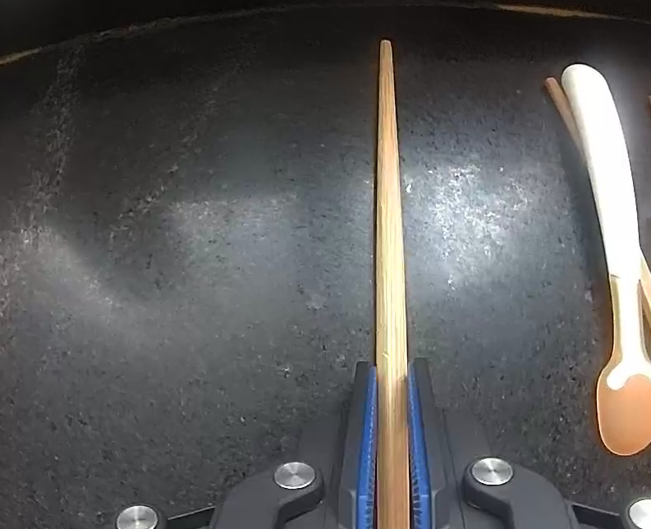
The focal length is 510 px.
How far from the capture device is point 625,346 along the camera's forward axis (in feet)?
0.429

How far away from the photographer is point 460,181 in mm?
157

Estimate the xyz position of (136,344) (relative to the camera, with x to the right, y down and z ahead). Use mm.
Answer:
(-53, 22, 132)

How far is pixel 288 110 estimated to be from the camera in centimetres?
16.4

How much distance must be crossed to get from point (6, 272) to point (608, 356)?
19.1cm

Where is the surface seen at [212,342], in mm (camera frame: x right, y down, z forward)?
(-31, 21, 134)

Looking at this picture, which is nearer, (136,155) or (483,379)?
(483,379)

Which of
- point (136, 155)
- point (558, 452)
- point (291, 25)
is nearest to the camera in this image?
point (558, 452)

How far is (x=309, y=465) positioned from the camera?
8.6 centimetres

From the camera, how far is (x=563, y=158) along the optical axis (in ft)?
0.540

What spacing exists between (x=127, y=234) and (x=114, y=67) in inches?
2.84

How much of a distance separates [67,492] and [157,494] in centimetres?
2.7

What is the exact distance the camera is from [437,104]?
169 mm

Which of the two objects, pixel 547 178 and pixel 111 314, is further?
pixel 547 178

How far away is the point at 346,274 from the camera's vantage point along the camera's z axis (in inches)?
5.64

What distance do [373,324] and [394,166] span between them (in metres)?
0.050

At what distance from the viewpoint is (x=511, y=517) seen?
0.066 meters

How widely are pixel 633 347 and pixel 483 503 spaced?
90 millimetres

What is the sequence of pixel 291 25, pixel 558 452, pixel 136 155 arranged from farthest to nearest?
1. pixel 291 25
2. pixel 136 155
3. pixel 558 452

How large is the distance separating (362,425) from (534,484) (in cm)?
3.7

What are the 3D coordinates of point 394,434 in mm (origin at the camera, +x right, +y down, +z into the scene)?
(16, 41, 117)

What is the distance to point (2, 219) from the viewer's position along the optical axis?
144mm

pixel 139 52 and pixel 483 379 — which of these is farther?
pixel 139 52
